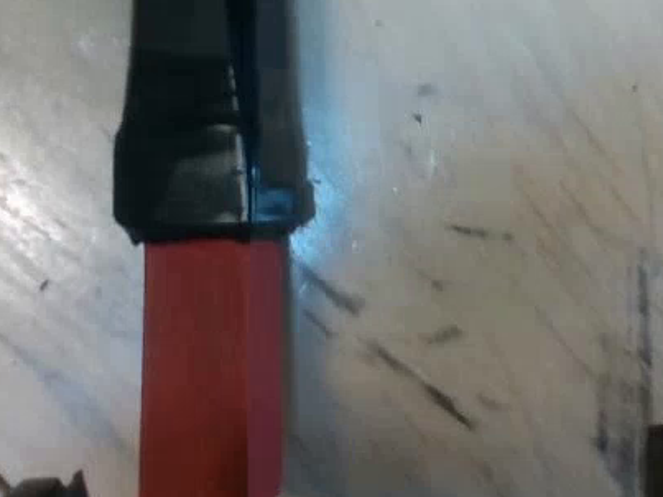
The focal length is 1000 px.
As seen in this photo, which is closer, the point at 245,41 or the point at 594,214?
the point at 245,41

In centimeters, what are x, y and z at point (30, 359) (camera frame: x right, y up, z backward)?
(-5.6, -2.1, -18.7)

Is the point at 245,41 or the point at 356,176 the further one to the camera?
the point at 356,176

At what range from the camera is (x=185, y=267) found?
0.154 m

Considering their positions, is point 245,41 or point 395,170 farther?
point 395,170

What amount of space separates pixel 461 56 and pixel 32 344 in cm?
9.4

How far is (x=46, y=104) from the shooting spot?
0.184 m

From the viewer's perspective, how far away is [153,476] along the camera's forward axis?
15.7 cm

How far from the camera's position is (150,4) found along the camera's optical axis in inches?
6.07

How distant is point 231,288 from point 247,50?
36 millimetres

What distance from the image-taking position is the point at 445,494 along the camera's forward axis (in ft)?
0.609

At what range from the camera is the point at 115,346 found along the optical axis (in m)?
0.186

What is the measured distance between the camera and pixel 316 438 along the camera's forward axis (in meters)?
0.186

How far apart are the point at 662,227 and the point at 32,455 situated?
0.123m

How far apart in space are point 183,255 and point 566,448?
3.19 inches

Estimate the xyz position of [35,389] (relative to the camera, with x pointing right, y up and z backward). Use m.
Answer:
(-0.055, -0.026, -0.187)

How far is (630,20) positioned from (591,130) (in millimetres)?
20

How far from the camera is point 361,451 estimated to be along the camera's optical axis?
0.186m

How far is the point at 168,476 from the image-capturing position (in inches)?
6.15

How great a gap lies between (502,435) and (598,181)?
0.049 m

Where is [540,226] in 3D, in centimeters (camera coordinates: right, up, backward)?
(3.8, 0.4, -18.2)
